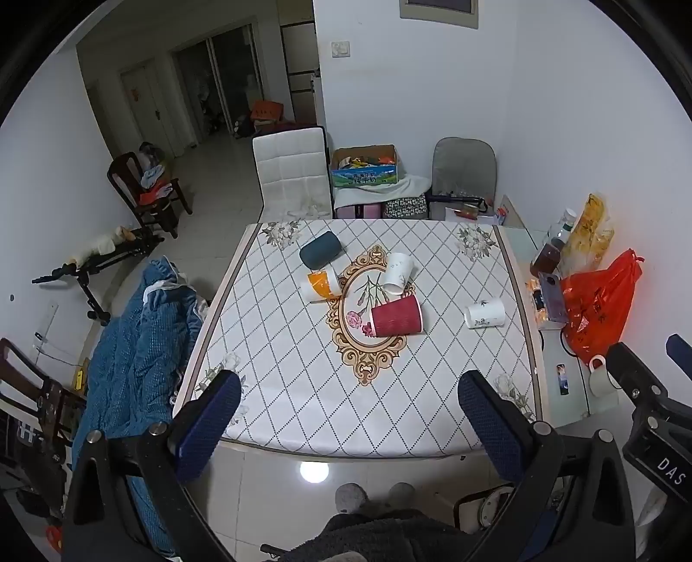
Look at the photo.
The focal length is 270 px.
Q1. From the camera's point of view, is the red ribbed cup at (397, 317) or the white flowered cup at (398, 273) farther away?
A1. The white flowered cup.

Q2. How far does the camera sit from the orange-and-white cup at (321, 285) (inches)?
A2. Roughly 24.4 inches.

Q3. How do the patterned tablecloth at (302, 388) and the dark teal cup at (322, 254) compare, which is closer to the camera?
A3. The patterned tablecloth.

